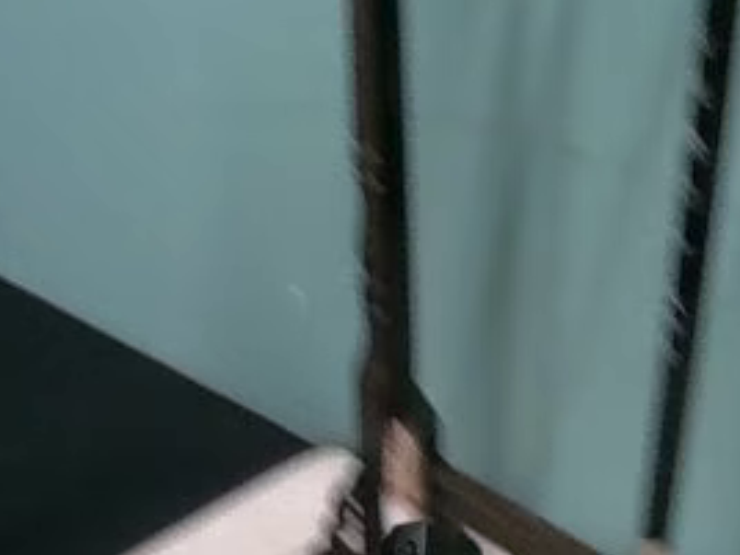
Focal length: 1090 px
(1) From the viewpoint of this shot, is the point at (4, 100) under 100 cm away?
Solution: Yes
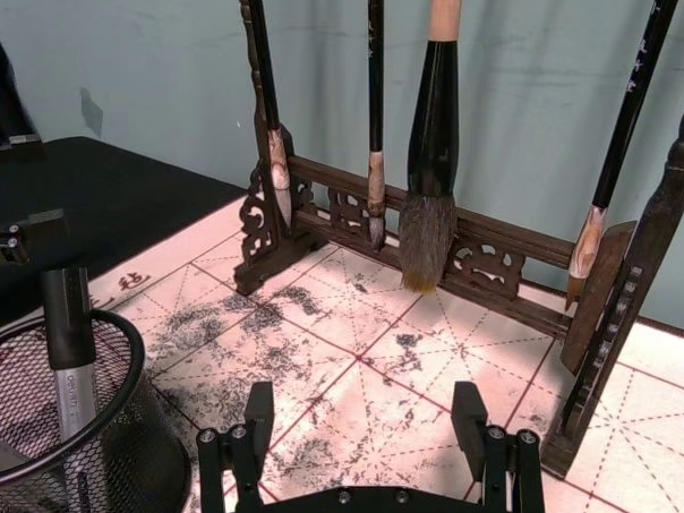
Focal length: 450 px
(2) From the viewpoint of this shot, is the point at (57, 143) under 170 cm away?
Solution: Yes
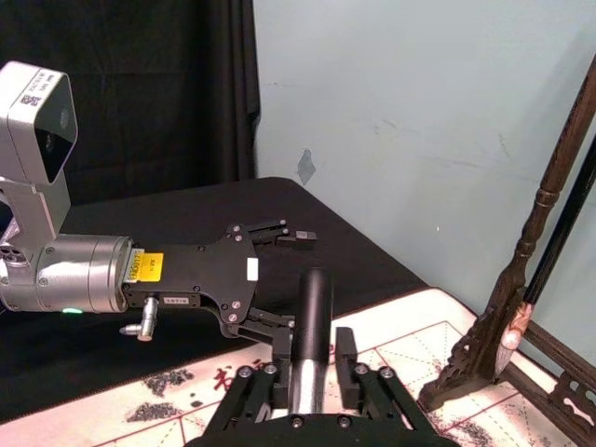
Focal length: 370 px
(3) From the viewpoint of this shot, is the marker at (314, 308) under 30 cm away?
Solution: Yes
